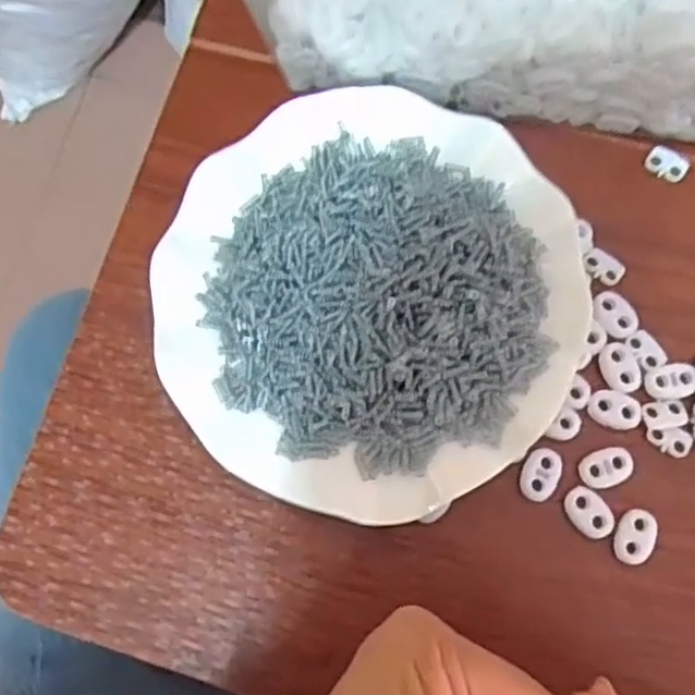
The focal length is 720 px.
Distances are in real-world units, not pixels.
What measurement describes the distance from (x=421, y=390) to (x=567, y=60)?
0.15 m

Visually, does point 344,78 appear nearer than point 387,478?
No

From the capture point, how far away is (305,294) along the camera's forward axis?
31.5cm

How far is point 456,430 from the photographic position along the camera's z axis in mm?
302

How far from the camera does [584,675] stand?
0.964ft

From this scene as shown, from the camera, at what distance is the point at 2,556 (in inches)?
12.69

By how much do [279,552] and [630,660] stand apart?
0.15 meters

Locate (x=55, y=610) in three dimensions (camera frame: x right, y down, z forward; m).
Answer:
(-0.128, 0.115, 0.314)

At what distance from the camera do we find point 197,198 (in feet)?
1.07

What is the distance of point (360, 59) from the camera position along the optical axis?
32.3cm

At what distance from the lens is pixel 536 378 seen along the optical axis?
30.4 cm

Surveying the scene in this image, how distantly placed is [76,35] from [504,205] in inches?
30.71

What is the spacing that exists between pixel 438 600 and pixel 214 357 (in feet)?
0.47

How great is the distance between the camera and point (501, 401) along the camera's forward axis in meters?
0.30

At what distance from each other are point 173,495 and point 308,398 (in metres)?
0.08

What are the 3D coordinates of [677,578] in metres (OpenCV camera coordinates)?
(0.138, 0.097, 0.300)

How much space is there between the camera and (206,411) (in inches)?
12.16

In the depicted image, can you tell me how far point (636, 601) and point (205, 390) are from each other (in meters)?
0.20

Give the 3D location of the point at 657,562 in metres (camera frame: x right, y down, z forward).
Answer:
(0.130, 0.090, 0.301)

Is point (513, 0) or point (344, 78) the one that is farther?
point (344, 78)

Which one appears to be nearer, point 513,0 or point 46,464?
point 513,0
